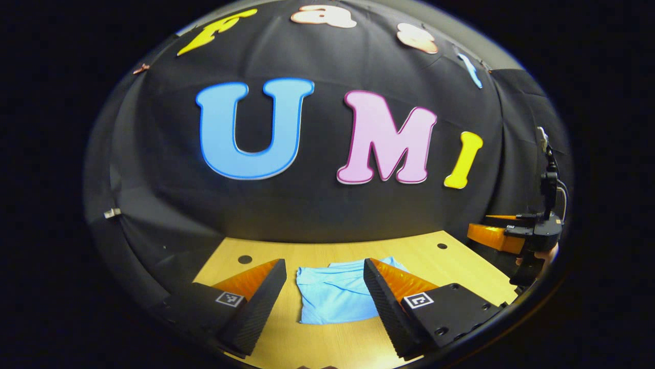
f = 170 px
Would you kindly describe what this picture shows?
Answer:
A fisheye view shows two black and orange gripper fingers over a wooden table with a folded light blue cloth, in front of a dark backdrop decorated with large colourful letters.
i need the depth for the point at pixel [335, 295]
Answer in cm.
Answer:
40.1
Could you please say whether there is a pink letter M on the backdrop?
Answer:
Yes, there is a pink letter M on the backdrop.
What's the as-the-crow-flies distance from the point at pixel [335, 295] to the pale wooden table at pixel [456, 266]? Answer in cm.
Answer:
56.5
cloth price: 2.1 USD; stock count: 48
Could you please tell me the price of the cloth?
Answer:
2.1 USD
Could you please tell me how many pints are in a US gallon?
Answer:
8 pints
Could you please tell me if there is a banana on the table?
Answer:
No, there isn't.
